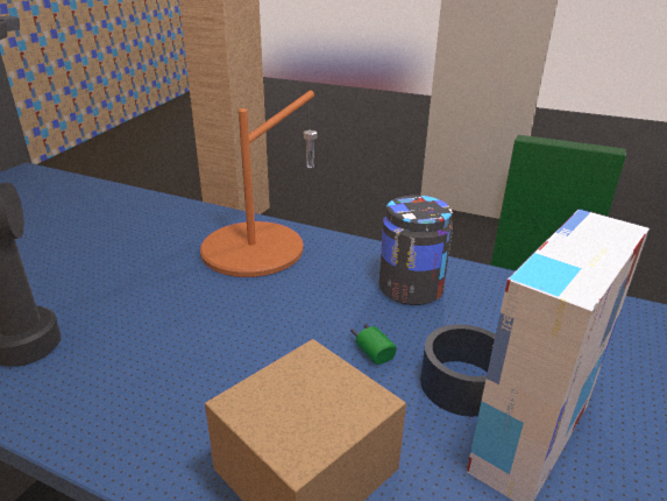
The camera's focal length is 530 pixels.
Measured from the camera, the box at (305, 439) is 41 centimetres away.
The distance of the spot at (256, 223) from the charger at (375, 345) is about 37 centimetres.
Between the jar at (414, 249) and the box at (305, 439), the distance is 32 centimetres.
Looking through the camera, the jar at (414, 249) is about 67 centimetres away.
Measured point to point, the spot at (438, 317) and the spot at (121, 373) are 39 centimetres apart.
The camera's distance to the spot at (438, 317) is greater than its distance to the spot at (573, 430) by 16 centimetres.
The z-distance from the camera to the spot at (18, 312) is 58 centimetres.
